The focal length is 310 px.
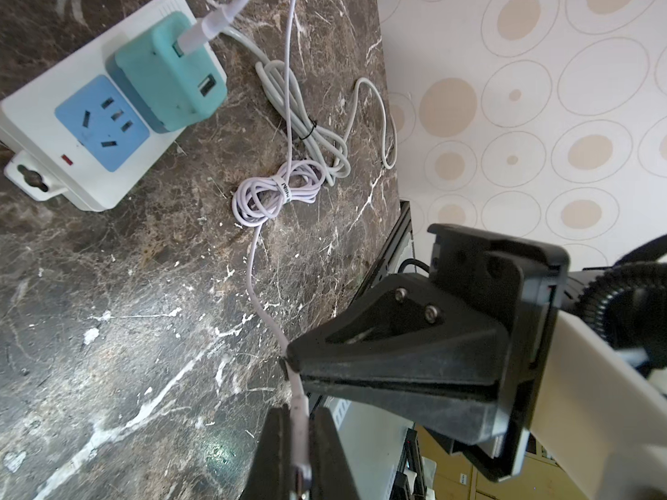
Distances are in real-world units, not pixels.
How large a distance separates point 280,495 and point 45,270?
169 millimetres

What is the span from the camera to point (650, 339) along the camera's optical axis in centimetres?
15.5

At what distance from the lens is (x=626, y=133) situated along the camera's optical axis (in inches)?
22.54

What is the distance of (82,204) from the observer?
0.501ft

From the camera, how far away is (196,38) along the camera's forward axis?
123 mm

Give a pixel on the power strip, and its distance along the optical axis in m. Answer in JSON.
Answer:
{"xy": [23, 117], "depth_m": 0.115}

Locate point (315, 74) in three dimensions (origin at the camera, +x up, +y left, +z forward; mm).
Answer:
(202, 25, 376)

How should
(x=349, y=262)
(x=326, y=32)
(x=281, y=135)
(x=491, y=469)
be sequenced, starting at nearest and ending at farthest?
(x=491, y=469) < (x=281, y=135) < (x=326, y=32) < (x=349, y=262)

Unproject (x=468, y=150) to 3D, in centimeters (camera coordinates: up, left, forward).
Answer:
(19.5, -27.6, 67.9)

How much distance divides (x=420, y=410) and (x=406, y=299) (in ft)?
0.14

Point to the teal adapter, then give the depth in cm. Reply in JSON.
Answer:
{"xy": [171, 76], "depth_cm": 13.2}

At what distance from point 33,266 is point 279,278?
0.21 metres

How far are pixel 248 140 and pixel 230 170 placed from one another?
0.04 m

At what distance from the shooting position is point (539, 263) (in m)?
0.13

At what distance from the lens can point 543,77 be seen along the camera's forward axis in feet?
1.89

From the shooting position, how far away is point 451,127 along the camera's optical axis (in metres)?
0.67

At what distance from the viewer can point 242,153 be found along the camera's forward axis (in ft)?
0.90

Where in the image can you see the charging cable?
[252, 260]

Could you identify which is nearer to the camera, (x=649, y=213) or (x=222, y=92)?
(x=222, y=92)

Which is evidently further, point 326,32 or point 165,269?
point 326,32
